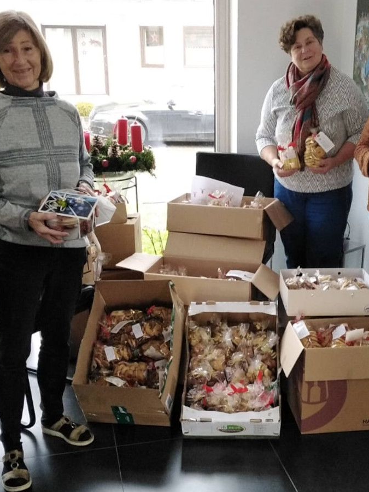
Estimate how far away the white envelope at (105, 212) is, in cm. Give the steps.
Endpoints: (101, 195), (99, 226)
Actual size ≈ 9.8 cm
Apparent size = √((101 − 99)² + (226 − 195)²) = 31 px
Focal length ≈ 550 px
Distance from the camera = focal length × actual size / apparent size = 550 × 9.8 / 31 = 173.9 cm
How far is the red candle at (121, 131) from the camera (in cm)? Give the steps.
Endpoints: (122, 117), (121, 145)
Actual size ≈ 15.0 cm
Apparent size = √((122 − 121)² + (145 − 117)²) = 28 px
Distance from the camera = focal length × actual size / apparent size = 550 × 15.0 / 28 = 294.6 cm
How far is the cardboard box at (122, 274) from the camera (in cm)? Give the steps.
Endpoints: (100, 274), (143, 274)
Actual size ≈ 19.9 cm
Apparent size = 143 − 100 = 43 px
Distance from the camera = focal length × actual size / apparent size = 550 × 19.9 / 43 = 254.5 cm
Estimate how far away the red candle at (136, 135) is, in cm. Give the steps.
Endpoints: (135, 121), (137, 152)
Actual size ≈ 15.6 cm
Apparent size = √((137 − 135)² + (152 − 121)²) = 31 px
Distance from the camera = focal length × actual size / apparent size = 550 × 15.6 / 31 = 276.8 cm
